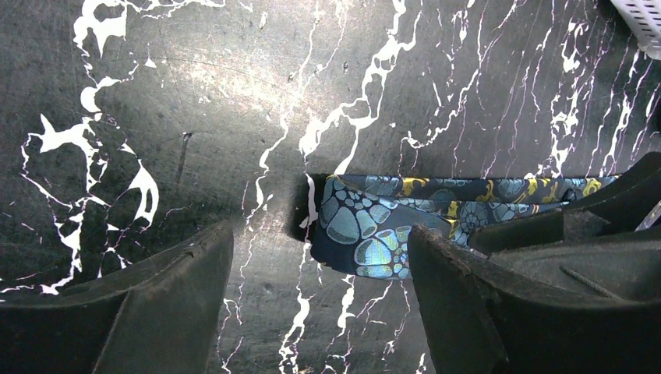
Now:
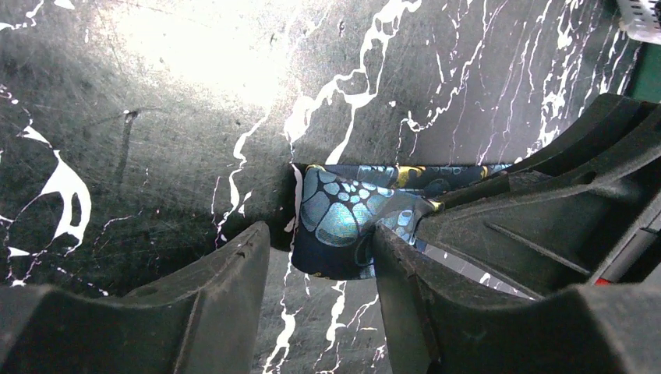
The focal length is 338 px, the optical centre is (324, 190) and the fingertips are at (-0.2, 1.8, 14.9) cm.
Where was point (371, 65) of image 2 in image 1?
[372, 95]
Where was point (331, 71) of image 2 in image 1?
[337, 100]
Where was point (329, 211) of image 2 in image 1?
[337, 213]
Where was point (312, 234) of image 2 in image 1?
[324, 230]
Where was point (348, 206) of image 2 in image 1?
[352, 211]
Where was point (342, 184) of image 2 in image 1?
[348, 192]
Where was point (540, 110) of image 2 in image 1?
[549, 128]
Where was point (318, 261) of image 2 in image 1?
[329, 254]
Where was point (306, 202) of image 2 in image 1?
[324, 204]
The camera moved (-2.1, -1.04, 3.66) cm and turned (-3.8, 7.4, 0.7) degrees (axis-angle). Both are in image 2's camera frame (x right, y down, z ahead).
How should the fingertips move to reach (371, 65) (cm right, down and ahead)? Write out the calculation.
In image 1: (372, 95)
Lens distortion: small
With the camera's turn undone = (372, 95) rotated by (3.8, -7.4, -0.7) degrees = (327, 71)
Shift in x = 327 - 371 = -44 px
Pixels from centre = 327 - 324 = 3 px
Depth = (focal length × move right - pixels from centre × move ahead) / shift = (338 × (-2.1) - 3 × 3.66) / (-44) = (-709.8 - 10.98) / (-44) = -720.78 / (-44) = 16.4 cm
Right of the camera = (x - centre x) × depth / focal length = (371 - 324) × 16.4 / 338 = 2.3 cm
Down from the camera = (y - centre y) × depth / focal length = (65 - 190) × 16.4 / 338 = -6.1 cm
From the fingertips = (right, down, depth) - fingertips = (2.3, -6.1, 16.4) - (-0.2, 1.8, 14.9) = (2.5, -7.9, 1.5) cm
Between the fingers? no
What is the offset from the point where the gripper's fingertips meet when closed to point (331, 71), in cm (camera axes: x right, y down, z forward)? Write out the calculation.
In image 1: (337, 100)
Lens distortion: small
With the camera's turn undone = (337, 100) rotated by (3.8, -7.4, -0.7) degrees = (292, 75)
Shift in x = 292 - 331 = -39 px
Pixels from centre = 292 - 324 = -32 px
Depth = (focal length × move right - pixels from centre × move ahead) / shift = (338 × (-2.1) - (-32) × 3.66) / (-39) = (-709.8 - (-117.12)) / (-39) = -592.68 / (-39) = 15.2 cm
Right of the camera = (x - centre x) × depth / focal length = (331 - 324) × 15.2 / 338 = 0.3 cm
Down from the camera = (y - centre y) × depth / focal length = (71 - 190) × 15.2 / 338 = -5.4 cm
From the fingertips = (right, down, depth) - fingertips = (0.3, -5.4, 15.2) - (-0.2, 1.8, 14.9) = (0.5, -7.2, 0.3) cm
Between the fingers? no
